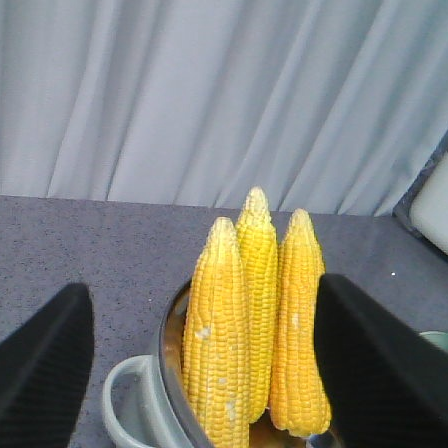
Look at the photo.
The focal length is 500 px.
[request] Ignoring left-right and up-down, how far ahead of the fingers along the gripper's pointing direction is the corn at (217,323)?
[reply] 0.186 metres.
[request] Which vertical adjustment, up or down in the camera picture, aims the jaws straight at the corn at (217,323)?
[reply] Down.
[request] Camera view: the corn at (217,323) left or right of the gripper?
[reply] Right.
